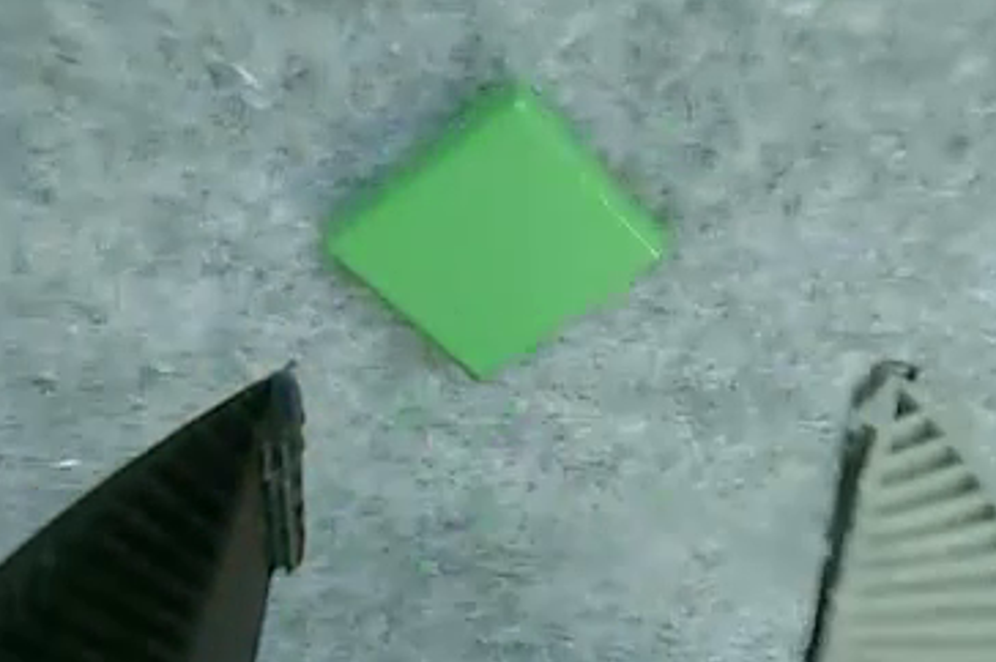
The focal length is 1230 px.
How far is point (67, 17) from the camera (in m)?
0.164
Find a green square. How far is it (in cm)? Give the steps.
Location: (504, 233)
Opposite edges: (411, 318), (590, 153)
Apparent span = √((590 − 411)² + (318 − 153)²) = 243 px
Physical span ≈ 3.5 cm
Distance = focal length × physical span ÷ apparent span = 1230 × 3.5 ÷ 243 = 17.7 cm
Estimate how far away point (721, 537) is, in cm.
21.6
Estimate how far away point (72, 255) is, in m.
0.182
